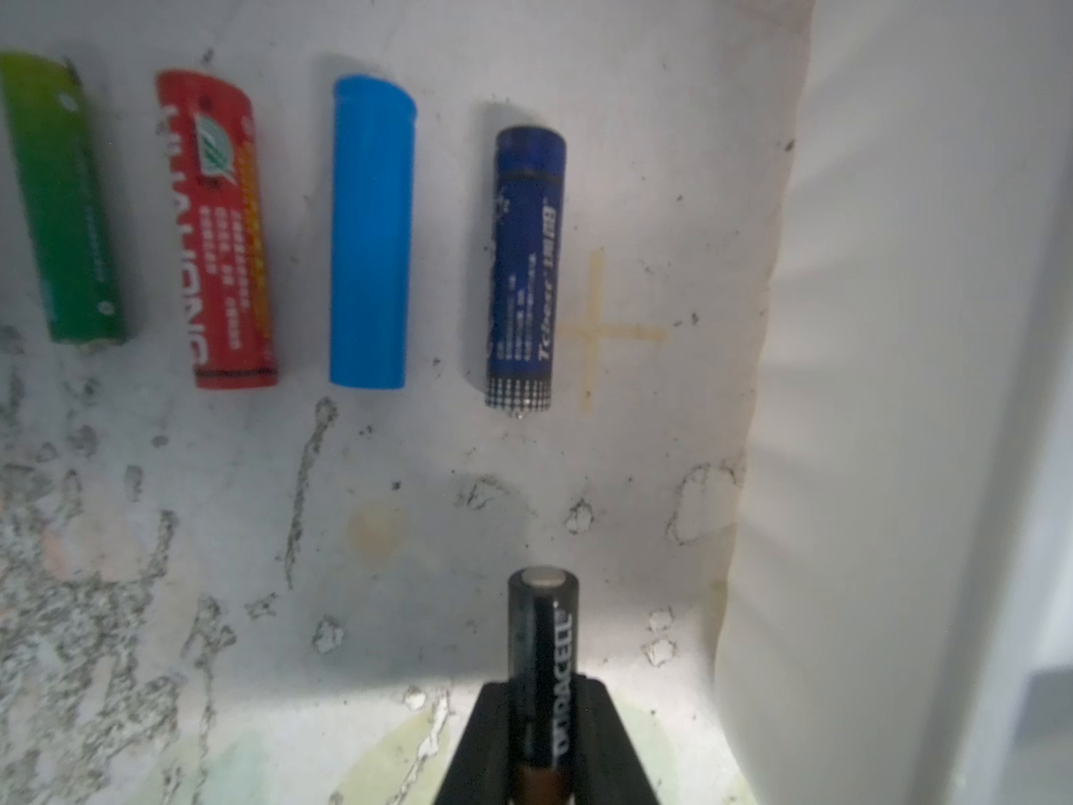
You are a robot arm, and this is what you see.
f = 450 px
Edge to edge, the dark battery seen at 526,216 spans 1.2 centimeters.
